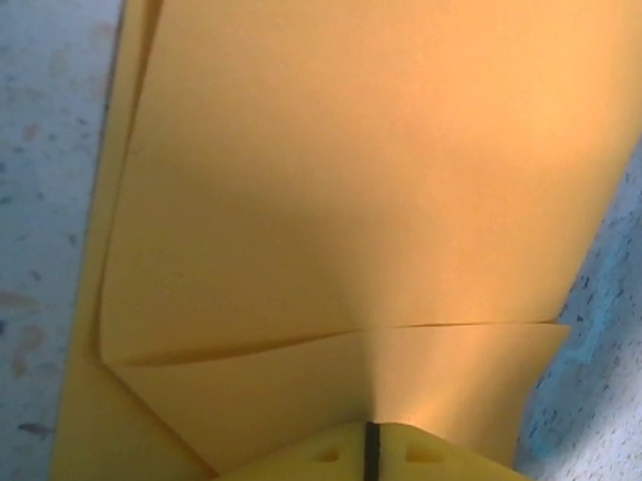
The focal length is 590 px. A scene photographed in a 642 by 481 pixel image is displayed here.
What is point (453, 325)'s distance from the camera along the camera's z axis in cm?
10.0

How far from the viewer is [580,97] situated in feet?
0.33

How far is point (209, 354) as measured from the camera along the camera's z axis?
0.225 feet

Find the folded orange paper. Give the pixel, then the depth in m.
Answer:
(395, 105), 0.073 m

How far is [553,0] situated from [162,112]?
0.06 metres

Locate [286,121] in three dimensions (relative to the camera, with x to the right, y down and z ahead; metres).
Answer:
(-0.004, -0.013, 0.064)

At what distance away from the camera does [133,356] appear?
0.06 metres

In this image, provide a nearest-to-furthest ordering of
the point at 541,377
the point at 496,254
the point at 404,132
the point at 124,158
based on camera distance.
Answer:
1. the point at 124,158
2. the point at 404,132
3. the point at 496,254
4. the point at 541,377

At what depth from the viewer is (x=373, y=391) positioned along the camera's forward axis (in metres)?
0.09

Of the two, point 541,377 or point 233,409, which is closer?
point 233,409

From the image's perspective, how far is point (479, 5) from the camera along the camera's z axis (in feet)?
0.25

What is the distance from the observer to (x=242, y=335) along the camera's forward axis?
0.07 metres

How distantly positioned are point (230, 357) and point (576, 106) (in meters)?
0.07

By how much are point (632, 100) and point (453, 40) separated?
2.36 inches

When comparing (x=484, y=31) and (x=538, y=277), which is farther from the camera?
(x=538, y=277)

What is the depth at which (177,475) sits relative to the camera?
0.07 meters

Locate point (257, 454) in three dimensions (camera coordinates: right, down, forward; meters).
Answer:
(-0.008, 0.029, 0.079)
